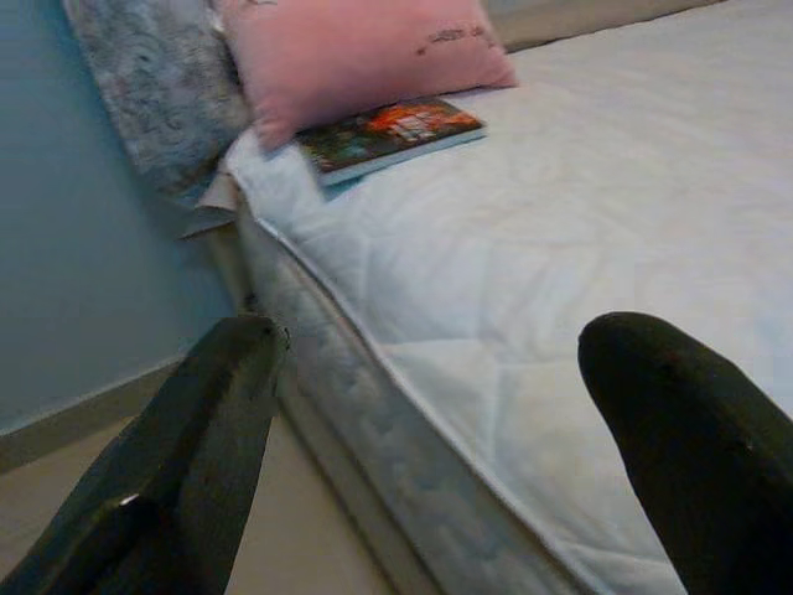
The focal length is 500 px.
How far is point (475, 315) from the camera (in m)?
0.376
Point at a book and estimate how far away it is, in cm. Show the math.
Location: (364, 143)
Endpoints: (311, 159), (468, 112)
Size in pixels = sqrt((468 - 311)^2 + (159 - 112)^2) = 164 px
Real size ≈ 19.8 cm
Distance from the camera = focal length * real size / size in pixels = 500 * 19.8 / 164 = 60.4 cm
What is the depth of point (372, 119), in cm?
64.1
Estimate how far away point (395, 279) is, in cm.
43.8
